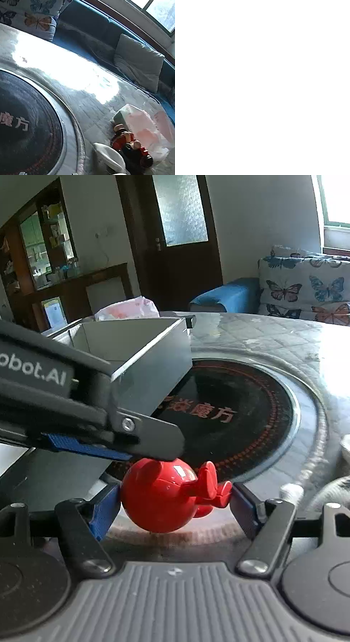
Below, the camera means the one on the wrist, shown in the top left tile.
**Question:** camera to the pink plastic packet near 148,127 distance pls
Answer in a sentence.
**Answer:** I'd say 0.354 metres.

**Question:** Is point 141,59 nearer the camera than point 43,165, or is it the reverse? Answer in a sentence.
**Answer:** Point 43,165 is closest.

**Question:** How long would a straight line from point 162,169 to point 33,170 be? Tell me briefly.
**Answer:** 0.325 metres or so.

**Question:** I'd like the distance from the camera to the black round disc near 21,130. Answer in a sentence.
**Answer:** It's 0.257 metres away.

